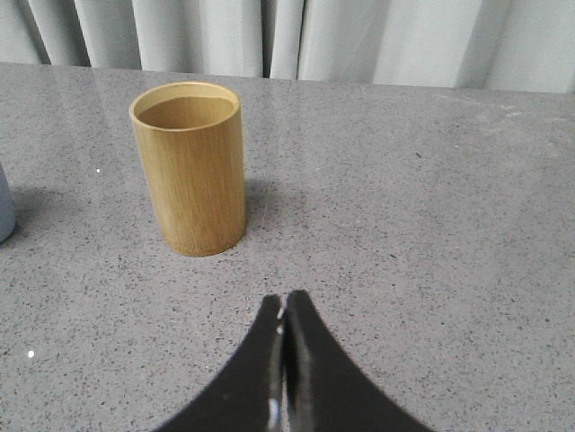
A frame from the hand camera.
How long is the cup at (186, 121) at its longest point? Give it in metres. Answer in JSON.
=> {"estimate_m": 0.147}
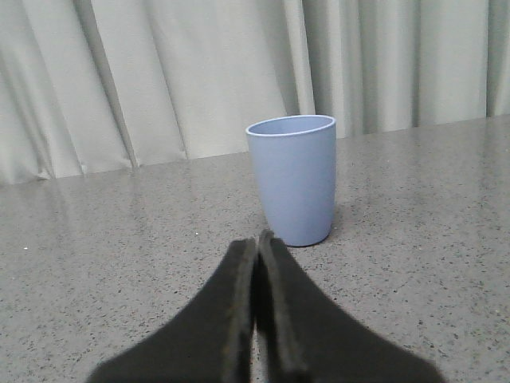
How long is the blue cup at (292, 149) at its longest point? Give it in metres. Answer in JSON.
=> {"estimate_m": 0.120}
